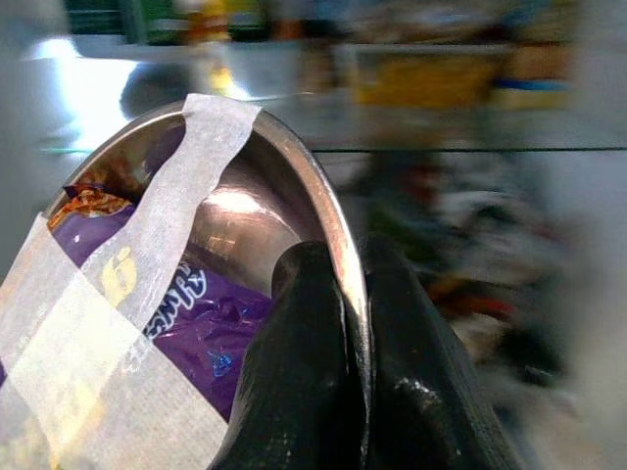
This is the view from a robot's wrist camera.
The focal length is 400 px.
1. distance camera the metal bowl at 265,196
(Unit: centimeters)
14.1 centimetres.
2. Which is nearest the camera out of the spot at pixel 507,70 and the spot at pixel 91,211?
The spot at pixel 91,211.
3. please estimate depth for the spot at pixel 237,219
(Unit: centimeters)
15.0 centimetres.
